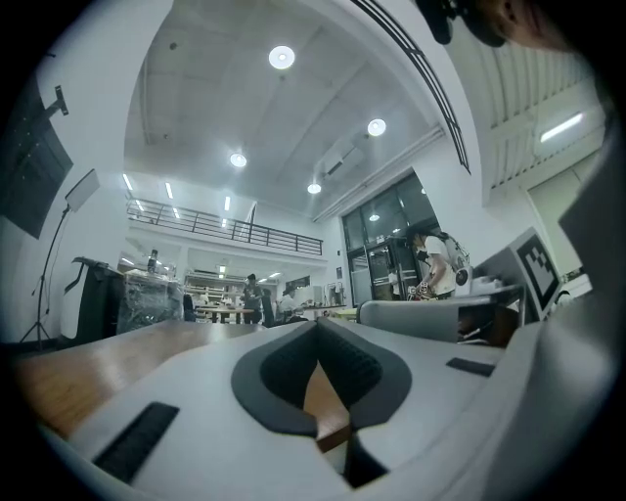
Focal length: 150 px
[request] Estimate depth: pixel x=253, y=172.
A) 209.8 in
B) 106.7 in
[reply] A
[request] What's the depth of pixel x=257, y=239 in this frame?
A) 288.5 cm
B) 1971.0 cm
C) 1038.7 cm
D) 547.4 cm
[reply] D
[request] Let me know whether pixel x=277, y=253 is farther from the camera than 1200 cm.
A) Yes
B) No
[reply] B
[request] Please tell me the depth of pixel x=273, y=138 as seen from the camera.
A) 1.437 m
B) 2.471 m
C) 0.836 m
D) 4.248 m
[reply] D
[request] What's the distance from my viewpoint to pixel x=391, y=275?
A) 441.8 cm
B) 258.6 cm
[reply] A
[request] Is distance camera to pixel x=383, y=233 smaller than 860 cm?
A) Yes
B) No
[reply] A
